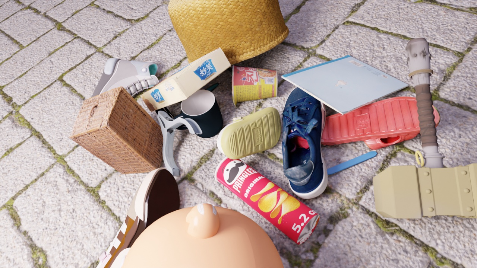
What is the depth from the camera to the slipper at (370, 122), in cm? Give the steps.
Edge pixels: (321, 142), (418, 113)
Physical size across the view ≈ 21.7 cm
Size in the image = √((418 − 321)² + (142 − 113)²) = 101 px
Focal length ≈ 340 px
Depth = focal length × physical size ÷ size in the image = 340 × 21.7 ÷ 101 = 73.0 cm
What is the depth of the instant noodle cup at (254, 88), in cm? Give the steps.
Edge pixels: (231, 85), (277, 85)
Physical size across the view ≈ 11.7 cm
Size in the image = 277 − 231 = 46 px
Depth = focal length × physical size ÷ size in the image = 340 × 11.7 ÷ 46 = 86.5 cm
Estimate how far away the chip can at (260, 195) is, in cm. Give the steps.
Edge pixels: (218, 166), (312, 232)
Physical size across the view ≈ 23.0 cm
Size in the image = √((312 − 218)² + (232 − 166)²) = 115 px
Depth = focal length × physical size ÷ size in the image = 340 × 23.0 ÷ 115 = 68.0 cm
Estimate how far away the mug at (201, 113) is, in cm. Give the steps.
Edge pixels: (182, 101), (219, 132)
Physical size across the view ≈ 11.8 cm
Size in the image = √((219 − 182)² + (132 − 101)²) = 48 px
Depth = focal length × physical size ÷ size in the image = 340 × 11.8 ÷ 48 = 83.6 cm
